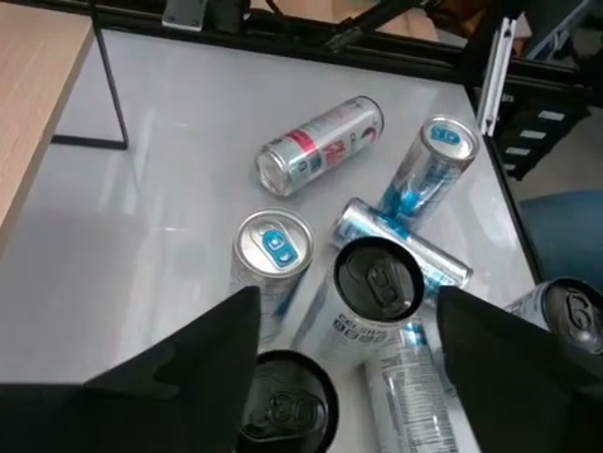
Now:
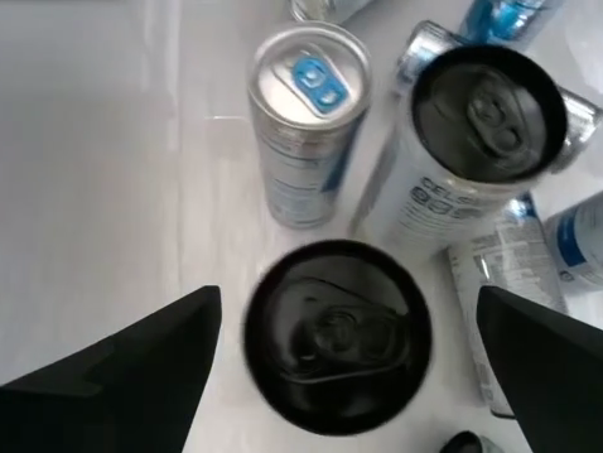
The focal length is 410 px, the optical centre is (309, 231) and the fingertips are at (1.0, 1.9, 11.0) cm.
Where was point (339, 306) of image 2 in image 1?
[281, 392]
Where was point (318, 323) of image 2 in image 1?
[268, 403]
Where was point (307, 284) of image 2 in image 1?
[262, 379]
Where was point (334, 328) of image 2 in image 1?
[279, 406]
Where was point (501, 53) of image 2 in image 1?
[390, 244]
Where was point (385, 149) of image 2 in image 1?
[319, 290]
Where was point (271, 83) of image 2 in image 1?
[249, 244]
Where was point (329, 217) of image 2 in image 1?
[277, 334]
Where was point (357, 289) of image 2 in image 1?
[293, 382]
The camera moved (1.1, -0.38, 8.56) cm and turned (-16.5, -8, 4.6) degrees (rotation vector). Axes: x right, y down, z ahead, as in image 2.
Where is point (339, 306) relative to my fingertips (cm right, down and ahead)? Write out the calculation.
Match in image 1: (281, 392)
Lens distortion: small
Corrected for the turn = (281, 392) rotated by (16.5, 8, -4.6) degrees = (346, 266)
Disparity in y = 266 - 306 = -40 px
Pixels from centre = 266 - 231 = 35 px
Depth = (focal length * move down - pixels from centre * move ahead) / disparity = (410 * (-0.38) - 35 * 8.56) / (-40) = (-155.8 - 299.6) / (-40) = -455.4 / (-40) = 11.4 cm
Right of the camera = (x - centre x) * depth / focal length = (339 - 309) * 11.4 / 410 = 0.8 cm
Down from the camera = (y - centre y) * depth / focal length = (306 - 231) * 11.4 / 410 = 2.1 cm
Offset = (right, down, depth) - fingertips = (0.8, 2.1, 11.4) - (1.0, 1.9, 11.0) = (-0.2, 0.2, 0.4) cm
Between the fingers? yes
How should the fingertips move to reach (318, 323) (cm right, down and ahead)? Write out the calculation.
Match in image 1: (268, 403)
Lens distortion: small
Corrected for the turn = (268, 403) rotated by (16.5, 8, -4.6) degrees = (335, 276)
Disparity in y = 276 - 323 = -47 px
Pixels from centre = 276 - 231 = 45 px
Depth = (focal length * move down - pixels from centre * move ahead) / disparity = (410 * (-0.38) - 45 * 8.56) / (-47) = (-155.8 - 385.2) / (-47) = -541 / (-47) = 11.5 cm
Right of the camera = (x - centre x) * depth / focal length = (318 - 309) * 11.5 / 410 = 0.3 cm
Down from the camera = (y - centre y) * depth / focal length = (323 - 231) * 11.5 / 410 = 2.6 cm
Offset = (right, down, depth) - fingertips = (0.3, 2.6, 11.5) - (1.0, 1.9, 11.0) = (-0.7, 0.7, 0.5) cm
Between the fingers? yes
